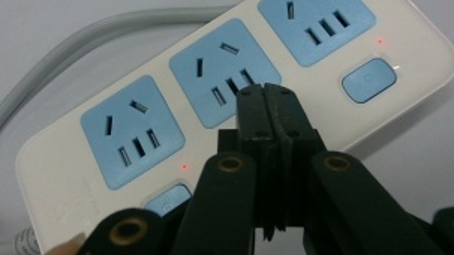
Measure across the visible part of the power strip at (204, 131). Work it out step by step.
True span ≈ 16.4 cm
Opposite edges: (38, 236), (410, 3)
Apparent span = √((410 − 38)² + (236 − 3)²) = 439 px
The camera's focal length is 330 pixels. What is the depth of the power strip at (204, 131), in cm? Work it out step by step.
Distance from the camera = focal length × true span / apparent span = 330 × 16.4 / 439 = 12.3 cm
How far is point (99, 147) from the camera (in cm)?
12.5
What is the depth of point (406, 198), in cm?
13.0
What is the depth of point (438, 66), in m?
0.114
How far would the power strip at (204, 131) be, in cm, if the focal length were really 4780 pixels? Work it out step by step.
Distance from the camera = focal length × true span / apparent span = 4780 × 16.4 / 439 = 178.6 cm
